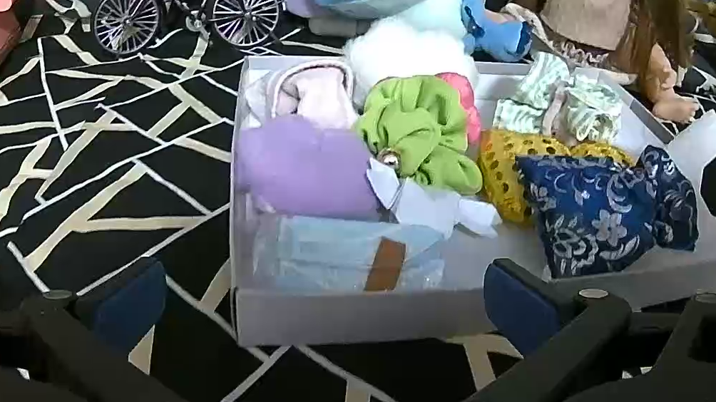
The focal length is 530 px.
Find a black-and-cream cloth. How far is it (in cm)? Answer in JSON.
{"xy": [80, 166], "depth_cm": 30.3}
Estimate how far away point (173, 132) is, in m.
0.347
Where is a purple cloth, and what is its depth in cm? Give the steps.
Location: (297, 169)
Endpoints: (235, 161), (367, 170)
Apparent span = √((367 - 235)² + (170 - 161)²) = 132 px
Physical span ≈ 6.7 cm
Depth = focal length × physical span / apparent span = 530 × 6.7 / 132 = 26.9 cm
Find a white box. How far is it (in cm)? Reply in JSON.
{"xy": [269, 317], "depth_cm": 20.0}
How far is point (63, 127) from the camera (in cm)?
33.8
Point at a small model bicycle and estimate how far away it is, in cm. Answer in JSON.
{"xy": [131, 6], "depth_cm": 44.4}
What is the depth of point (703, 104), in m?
0.468
